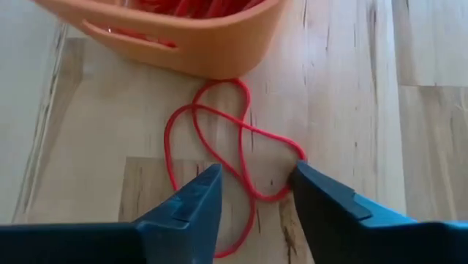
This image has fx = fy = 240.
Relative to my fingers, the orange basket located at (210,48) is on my left.
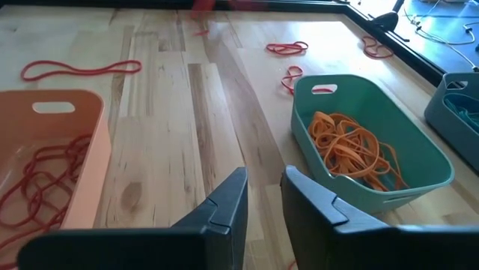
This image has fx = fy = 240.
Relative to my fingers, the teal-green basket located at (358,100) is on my right.
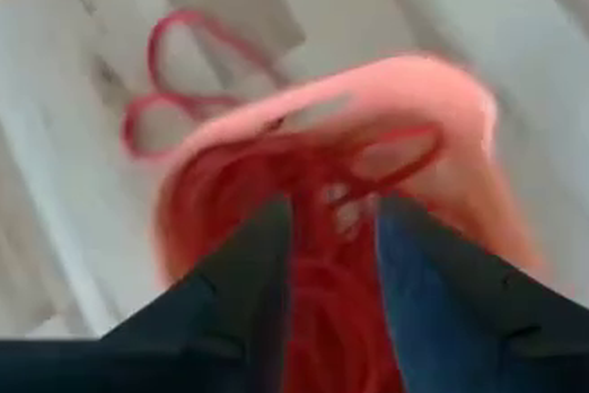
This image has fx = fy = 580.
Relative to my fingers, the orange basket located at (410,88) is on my right.
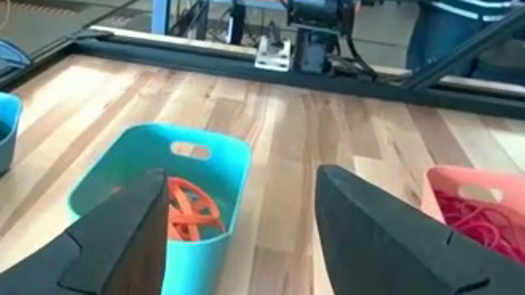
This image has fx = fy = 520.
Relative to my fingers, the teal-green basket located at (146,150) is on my left.
